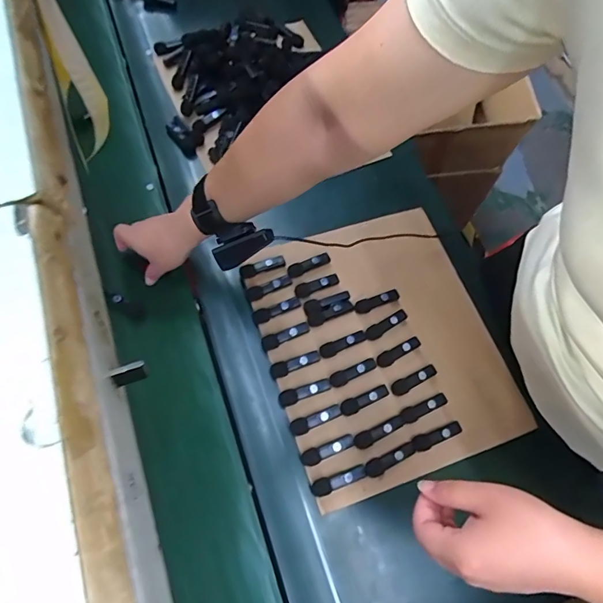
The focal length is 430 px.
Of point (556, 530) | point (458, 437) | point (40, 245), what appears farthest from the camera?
point (458, 437)

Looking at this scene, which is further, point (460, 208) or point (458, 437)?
point (460, 208)

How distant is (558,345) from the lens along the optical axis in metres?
0.414

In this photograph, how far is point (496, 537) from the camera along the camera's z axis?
1.000 ft

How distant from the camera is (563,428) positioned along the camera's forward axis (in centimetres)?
45.8

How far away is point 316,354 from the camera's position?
1.817ft

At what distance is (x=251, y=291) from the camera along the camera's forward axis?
1.909 ft

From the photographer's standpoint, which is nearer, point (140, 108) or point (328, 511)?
point (328, 511)

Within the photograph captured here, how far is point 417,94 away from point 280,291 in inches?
13.11

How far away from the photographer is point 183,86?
71.5 centimetres

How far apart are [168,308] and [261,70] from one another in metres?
0.386

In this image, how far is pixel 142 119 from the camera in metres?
0.724

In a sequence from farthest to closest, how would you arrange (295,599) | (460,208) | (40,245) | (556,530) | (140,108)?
1. (460,208)
2. (140,108)
3. (295,599)
4. (556,530)
5. (40,245)

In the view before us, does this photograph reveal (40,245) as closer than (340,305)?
Yes

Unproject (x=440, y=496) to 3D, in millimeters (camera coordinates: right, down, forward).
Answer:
(112, 157, 345)

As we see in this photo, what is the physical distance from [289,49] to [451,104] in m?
0.560

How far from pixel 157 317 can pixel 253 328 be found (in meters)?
0.132

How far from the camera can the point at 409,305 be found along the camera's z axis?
59.1 cm

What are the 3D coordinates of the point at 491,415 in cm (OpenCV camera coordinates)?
(23.8, 14.3, 53.6)

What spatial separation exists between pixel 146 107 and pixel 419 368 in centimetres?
64.0

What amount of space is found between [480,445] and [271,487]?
0.261 m

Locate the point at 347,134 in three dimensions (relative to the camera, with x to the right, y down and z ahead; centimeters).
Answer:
(3.8, -13.7, 35.0)

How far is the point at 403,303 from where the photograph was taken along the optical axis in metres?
0.593
